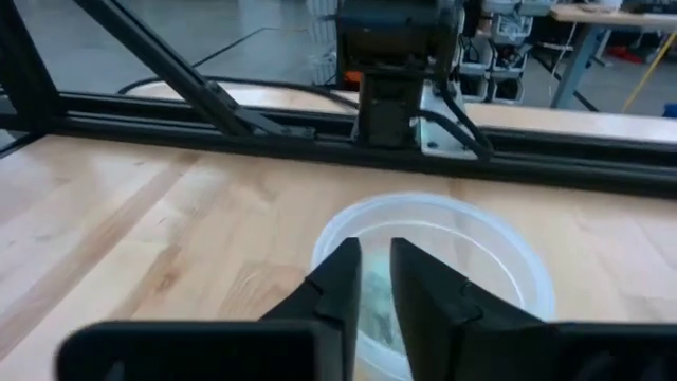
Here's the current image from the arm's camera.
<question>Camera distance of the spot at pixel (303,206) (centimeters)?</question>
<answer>about 27.1 centimeters</answer>
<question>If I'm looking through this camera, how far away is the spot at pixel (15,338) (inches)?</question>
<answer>about 7.1 inches</answer>
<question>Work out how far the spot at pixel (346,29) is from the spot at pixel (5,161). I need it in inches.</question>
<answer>about 13.4 inches</answer>
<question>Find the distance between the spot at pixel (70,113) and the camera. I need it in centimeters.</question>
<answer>about 36.6 centimeters</answer>
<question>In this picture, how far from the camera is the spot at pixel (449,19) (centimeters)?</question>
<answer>about 23.0 centimeters</answer>
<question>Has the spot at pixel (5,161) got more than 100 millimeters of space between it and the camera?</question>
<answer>yes</answer>
